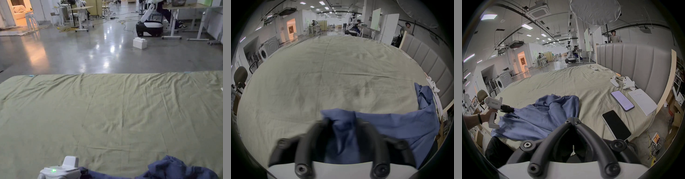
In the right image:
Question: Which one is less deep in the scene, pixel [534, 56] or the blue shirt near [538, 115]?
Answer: The blue shirt near [538, 115] is closer.

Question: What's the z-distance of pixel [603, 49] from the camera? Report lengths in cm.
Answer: Maybe 76.6 centimetres.

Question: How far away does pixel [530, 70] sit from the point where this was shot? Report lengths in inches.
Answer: Close to 198.9 inches.

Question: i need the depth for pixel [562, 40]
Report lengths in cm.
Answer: Depth: 599.8 centimetres.

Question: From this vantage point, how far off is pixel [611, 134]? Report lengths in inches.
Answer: It's roughly 7.1 inches from the lens.

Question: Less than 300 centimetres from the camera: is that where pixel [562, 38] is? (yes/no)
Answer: No

